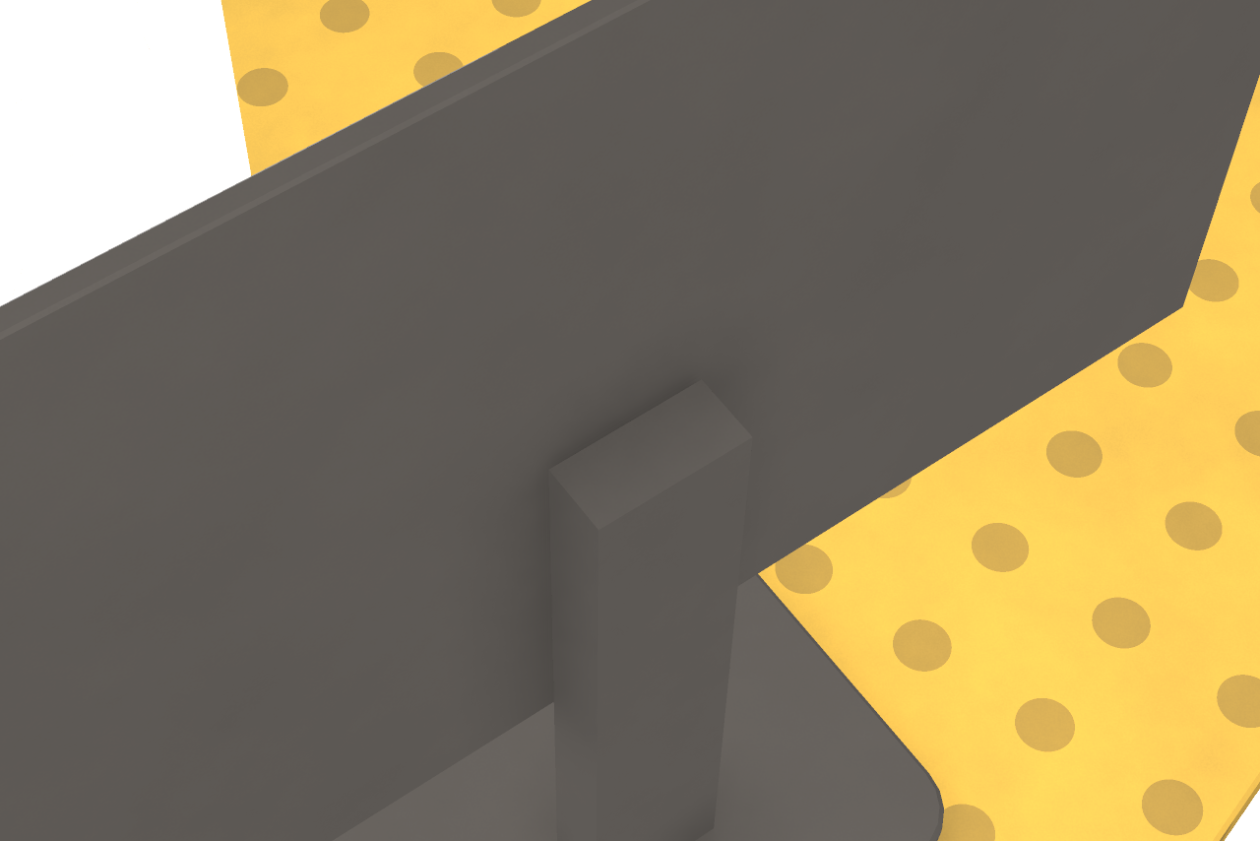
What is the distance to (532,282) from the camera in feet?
2.144

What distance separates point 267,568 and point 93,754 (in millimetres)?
73

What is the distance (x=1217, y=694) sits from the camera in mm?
1007

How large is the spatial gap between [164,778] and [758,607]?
13.62 inches

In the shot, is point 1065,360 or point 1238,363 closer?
point 1065,360

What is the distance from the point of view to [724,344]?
743 millimetres

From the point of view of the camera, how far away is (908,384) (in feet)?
2.773

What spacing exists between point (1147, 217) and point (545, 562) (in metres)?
0.251

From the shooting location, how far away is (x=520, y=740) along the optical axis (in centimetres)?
98.0

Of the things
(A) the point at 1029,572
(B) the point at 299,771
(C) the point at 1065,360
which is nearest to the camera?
(B) the point at 299,771

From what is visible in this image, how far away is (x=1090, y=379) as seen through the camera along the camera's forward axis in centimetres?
109.1

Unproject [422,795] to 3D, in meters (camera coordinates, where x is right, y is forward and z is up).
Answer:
(-0.079, 0.966, -0.143)

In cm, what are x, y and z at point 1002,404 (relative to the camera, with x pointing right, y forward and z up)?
(13.4, 90.8, 0.6)

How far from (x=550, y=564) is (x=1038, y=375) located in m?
0.225

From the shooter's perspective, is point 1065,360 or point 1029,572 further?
point 1029,572

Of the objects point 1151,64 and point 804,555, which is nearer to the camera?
point 1151,64

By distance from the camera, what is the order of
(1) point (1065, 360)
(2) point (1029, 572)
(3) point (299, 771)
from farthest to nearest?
(2) point (1029, 572)
(1) point (1065, 360)
(3) point (299, 771)

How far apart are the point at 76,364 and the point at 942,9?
10.23 inches

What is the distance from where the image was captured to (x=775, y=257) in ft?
2.378

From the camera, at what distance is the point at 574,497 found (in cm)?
72.4

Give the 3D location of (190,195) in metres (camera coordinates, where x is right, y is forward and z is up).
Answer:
(-0.169, 0.970, 0.086)

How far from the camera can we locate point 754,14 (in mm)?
628

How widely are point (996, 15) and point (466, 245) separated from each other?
7.00 inches
